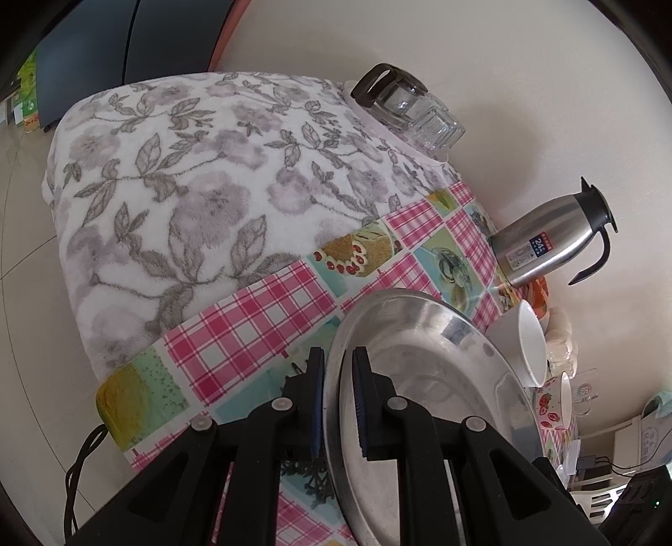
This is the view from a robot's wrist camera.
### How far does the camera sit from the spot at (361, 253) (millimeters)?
239 millimeters

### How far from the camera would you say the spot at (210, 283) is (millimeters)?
160 millimeters

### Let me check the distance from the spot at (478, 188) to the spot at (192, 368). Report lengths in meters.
0.657 meters

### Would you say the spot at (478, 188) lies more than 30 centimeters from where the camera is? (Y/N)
Y

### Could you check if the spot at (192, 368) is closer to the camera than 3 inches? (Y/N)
N

